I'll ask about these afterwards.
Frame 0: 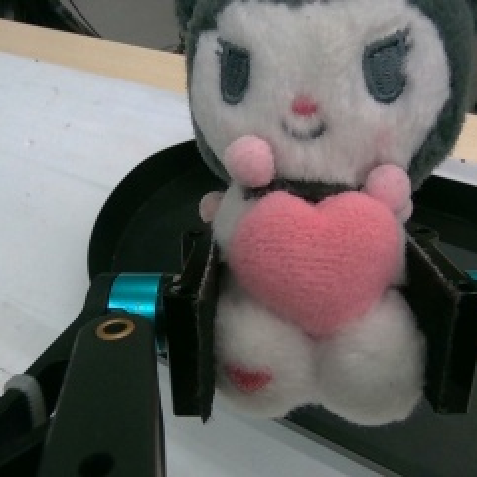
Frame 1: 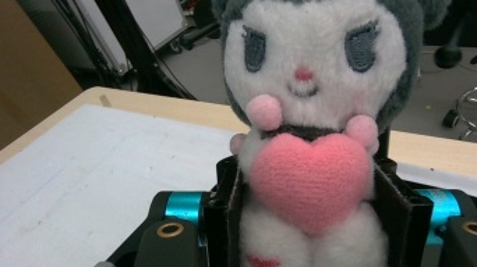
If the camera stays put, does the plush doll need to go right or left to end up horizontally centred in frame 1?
left
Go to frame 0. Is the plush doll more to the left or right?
right
